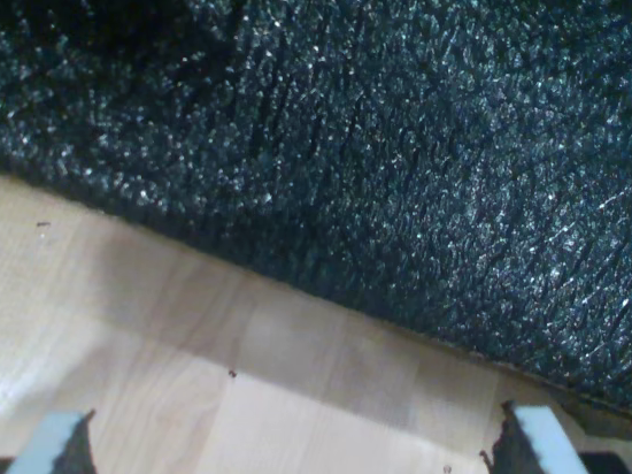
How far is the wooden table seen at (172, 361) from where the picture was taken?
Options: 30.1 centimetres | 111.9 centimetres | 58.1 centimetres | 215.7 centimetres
30.1 centimetres

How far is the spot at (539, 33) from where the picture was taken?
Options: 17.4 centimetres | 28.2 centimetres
28.2 centimetres

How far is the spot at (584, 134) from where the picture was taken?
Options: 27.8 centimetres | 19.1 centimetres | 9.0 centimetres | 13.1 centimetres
27.8 centimetres

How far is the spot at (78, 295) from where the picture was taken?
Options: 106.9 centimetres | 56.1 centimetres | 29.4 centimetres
29.4 centimetres

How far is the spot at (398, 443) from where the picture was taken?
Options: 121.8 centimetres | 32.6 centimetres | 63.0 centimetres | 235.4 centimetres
32.6 centimetres

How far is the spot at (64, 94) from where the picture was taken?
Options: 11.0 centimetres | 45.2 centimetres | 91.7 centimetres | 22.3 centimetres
22.3 centimetres

